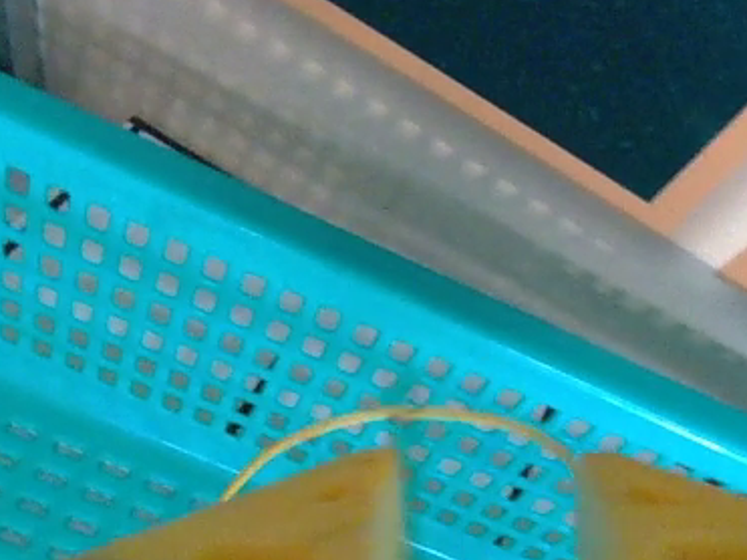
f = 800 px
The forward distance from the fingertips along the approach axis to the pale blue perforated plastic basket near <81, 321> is 12cm.
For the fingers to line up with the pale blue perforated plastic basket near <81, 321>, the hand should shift 12cm left.
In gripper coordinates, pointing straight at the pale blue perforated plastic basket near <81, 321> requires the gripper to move down.
